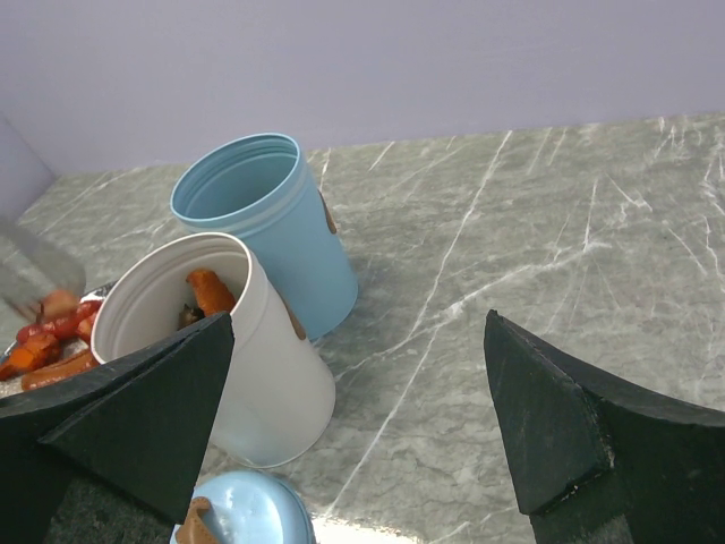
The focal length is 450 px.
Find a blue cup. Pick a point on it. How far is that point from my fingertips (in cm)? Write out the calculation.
Where the fingertips would meet: pixel (354, 324), depth ≈ 14.9 cm
Blue cup: pixel (228, 203), depth ≈ 39.3 cm
Forward = object depth − fingertip depth = 39.3 − 14.9 = 24.4 cm
Right of the fingertips ≈ -12.1 cm
Down from the fingertips ≈ -7.7 cm
Straight-line distance = √(forward² + right² + down²) = √(24.4² + (-12.1)² + (-7.7)²) = 28.3 cm
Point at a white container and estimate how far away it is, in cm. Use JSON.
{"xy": [278, 397], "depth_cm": 29.7}
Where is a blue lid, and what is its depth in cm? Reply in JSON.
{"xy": [257, 509], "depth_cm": 29.6}
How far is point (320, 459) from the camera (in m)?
0.335
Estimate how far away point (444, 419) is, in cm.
33.1
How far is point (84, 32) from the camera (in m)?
0.588
